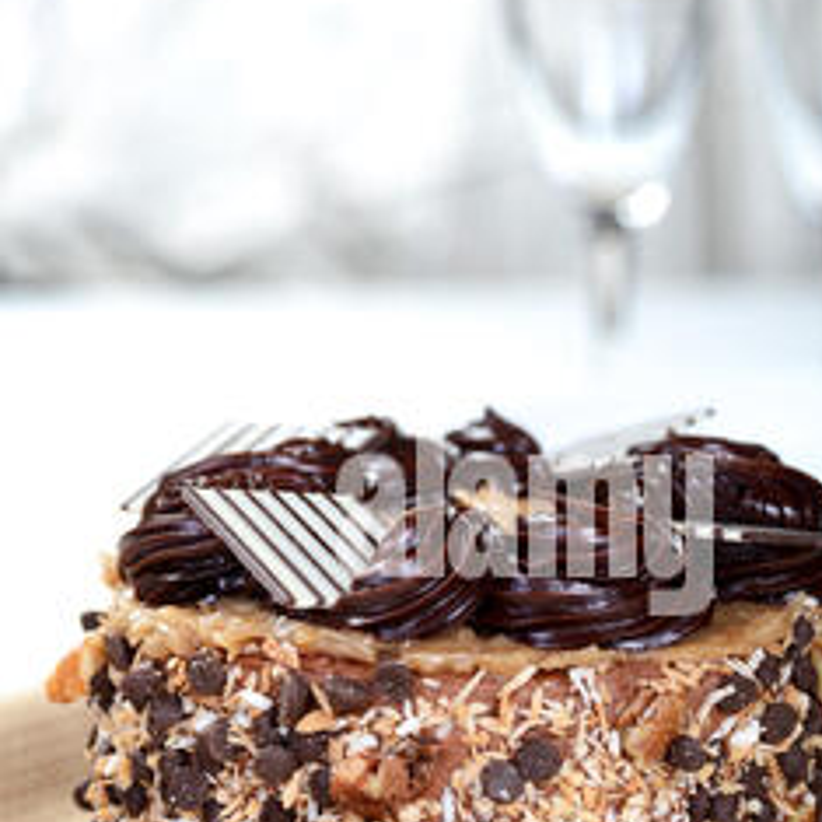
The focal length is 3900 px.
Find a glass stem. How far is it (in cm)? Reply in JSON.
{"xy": [610, 271], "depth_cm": 131.5}
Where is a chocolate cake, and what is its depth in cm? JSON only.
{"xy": [484, 792], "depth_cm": 77.6}
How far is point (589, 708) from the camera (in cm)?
77.8
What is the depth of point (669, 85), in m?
1.20
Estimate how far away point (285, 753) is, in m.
0.78
